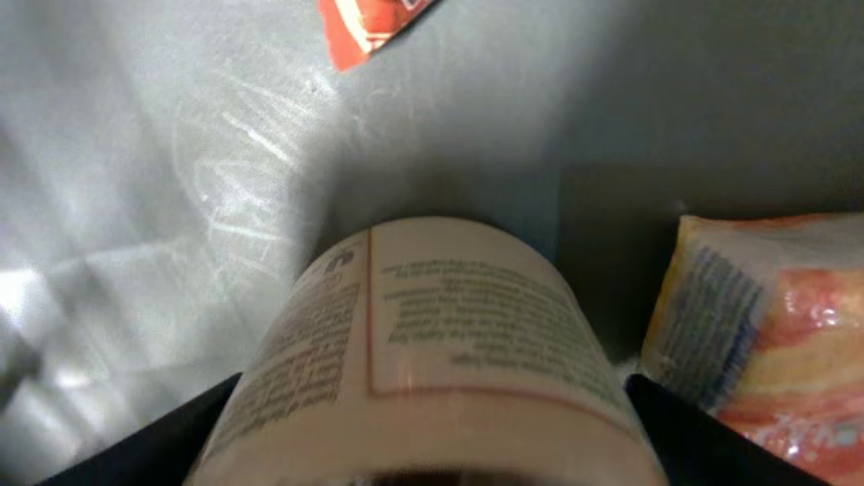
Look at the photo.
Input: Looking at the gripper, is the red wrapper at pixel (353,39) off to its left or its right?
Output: left
